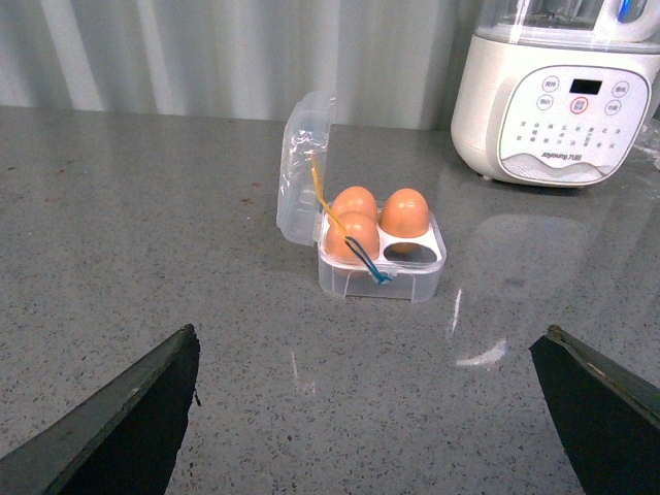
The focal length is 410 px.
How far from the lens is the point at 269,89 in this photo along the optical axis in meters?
0.725

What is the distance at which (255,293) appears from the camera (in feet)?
1.059

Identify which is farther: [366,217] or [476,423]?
[366,217]

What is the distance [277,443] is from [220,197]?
313 millimetres

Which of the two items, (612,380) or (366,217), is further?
(366,217)

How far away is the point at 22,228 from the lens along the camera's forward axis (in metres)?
0.390

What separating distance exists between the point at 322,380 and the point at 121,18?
0.707 meters

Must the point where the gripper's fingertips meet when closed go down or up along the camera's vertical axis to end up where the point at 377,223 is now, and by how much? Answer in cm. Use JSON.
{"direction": "up", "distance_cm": 4.7}

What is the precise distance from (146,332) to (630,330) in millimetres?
353

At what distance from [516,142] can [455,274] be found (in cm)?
21.7

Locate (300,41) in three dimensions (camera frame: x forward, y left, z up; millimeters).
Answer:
(682, 48, 353)

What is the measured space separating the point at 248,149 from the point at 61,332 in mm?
402

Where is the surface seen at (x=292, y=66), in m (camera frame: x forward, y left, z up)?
(0.703, 0.063, 0.321)

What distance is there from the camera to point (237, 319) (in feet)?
0.977

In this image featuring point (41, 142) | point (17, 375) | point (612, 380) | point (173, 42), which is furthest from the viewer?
point (173, 42)

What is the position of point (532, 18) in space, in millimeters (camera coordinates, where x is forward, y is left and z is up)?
(492, -245, 285)

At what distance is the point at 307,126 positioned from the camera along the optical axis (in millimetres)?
269

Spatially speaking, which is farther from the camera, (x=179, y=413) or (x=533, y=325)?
(x=533, y=325)

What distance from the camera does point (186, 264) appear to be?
1.157ft

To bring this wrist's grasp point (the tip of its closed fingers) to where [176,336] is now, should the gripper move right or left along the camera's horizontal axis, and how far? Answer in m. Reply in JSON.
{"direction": "left", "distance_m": 0.043}

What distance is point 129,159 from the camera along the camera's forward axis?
0.554 metres

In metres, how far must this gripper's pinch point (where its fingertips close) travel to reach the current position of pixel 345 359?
0.175

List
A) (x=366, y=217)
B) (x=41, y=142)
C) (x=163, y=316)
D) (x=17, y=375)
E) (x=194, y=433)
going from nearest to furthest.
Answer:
(x=194, y=433)
(x=17, y=375)
(x=163, y=316)
(x=366, y=217)
(x=41, y=142)

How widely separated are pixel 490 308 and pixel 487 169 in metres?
0.263

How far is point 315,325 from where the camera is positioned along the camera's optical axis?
0.973 feet

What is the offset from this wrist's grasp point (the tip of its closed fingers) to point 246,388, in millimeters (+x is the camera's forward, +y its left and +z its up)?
(145, 58, -59)

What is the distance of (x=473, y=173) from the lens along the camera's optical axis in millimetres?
565
